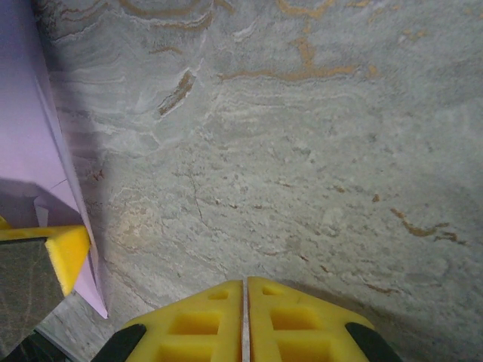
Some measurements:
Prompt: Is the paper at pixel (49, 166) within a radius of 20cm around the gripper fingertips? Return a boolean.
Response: True

